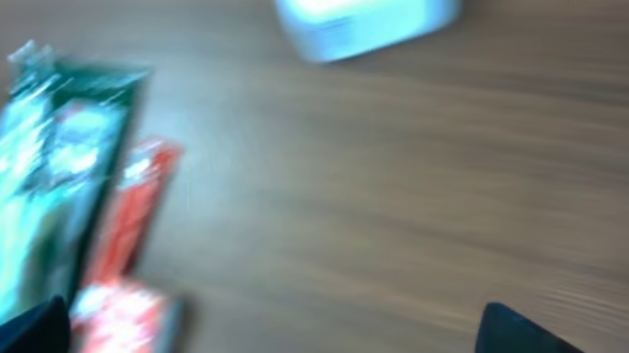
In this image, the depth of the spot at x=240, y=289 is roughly 33.5cm.
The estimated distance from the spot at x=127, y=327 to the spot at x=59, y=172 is 14.8cm.
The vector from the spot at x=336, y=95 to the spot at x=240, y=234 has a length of 12.1cm.
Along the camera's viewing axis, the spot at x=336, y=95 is 34.0cm out.
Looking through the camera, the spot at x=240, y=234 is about 34.2cm away.
